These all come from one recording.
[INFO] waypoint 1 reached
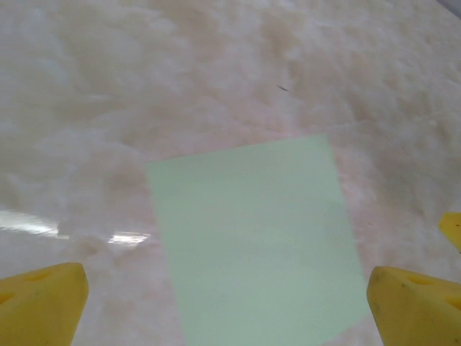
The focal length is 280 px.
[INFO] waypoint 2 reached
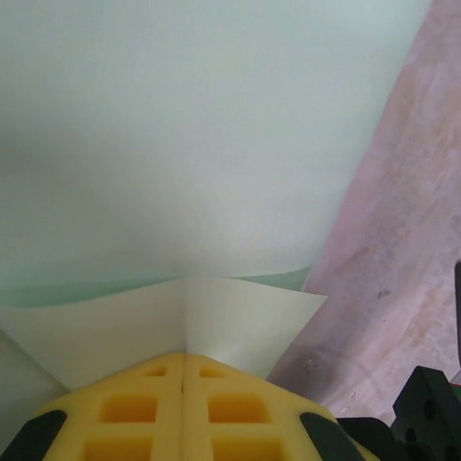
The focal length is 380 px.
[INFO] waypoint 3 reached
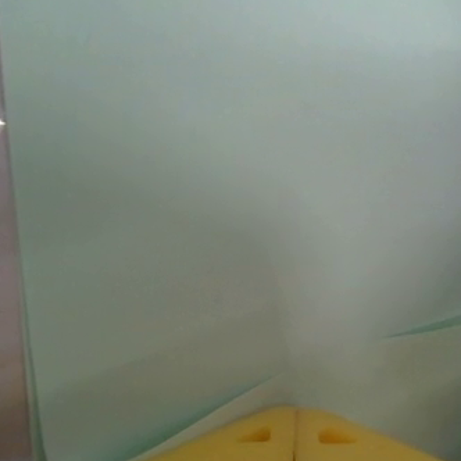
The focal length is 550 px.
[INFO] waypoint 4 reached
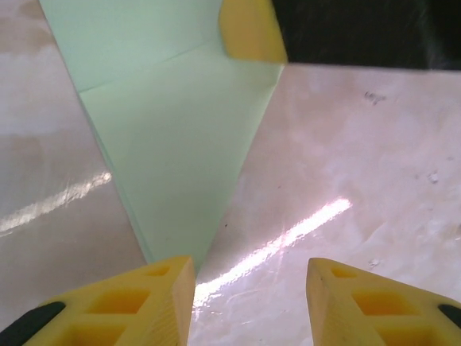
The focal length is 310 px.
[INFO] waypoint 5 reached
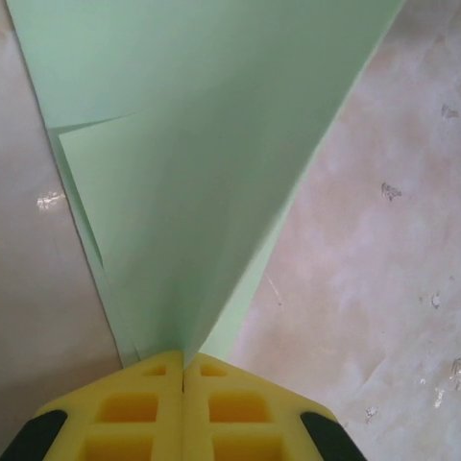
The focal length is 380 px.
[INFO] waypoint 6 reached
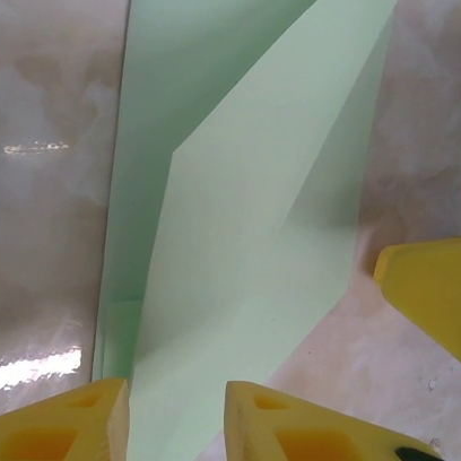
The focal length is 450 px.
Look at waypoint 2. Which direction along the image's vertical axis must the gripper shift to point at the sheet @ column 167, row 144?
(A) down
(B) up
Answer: (B) up
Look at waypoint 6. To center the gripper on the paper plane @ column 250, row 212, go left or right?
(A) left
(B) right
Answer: (B) right
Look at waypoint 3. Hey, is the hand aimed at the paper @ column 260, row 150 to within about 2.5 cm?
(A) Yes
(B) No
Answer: (B) No
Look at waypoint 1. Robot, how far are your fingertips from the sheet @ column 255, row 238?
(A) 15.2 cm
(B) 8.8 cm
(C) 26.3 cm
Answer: (A) 15.2 cm
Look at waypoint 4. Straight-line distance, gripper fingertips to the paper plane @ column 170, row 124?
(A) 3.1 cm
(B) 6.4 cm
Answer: (B) 6.4 cm
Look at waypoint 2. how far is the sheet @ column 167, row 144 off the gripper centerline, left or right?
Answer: 0.3 cm to the left
